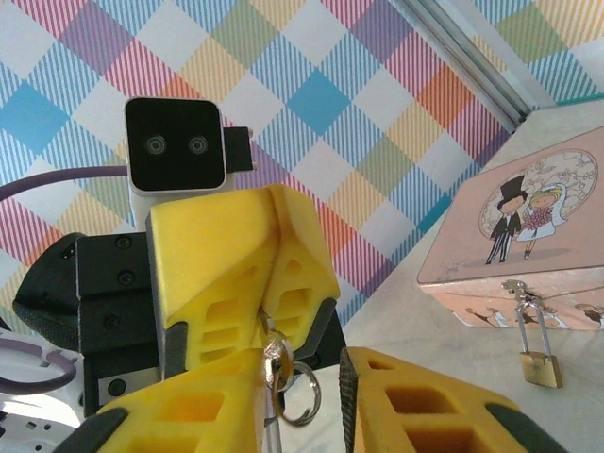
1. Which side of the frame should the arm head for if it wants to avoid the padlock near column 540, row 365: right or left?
left
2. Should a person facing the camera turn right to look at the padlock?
no
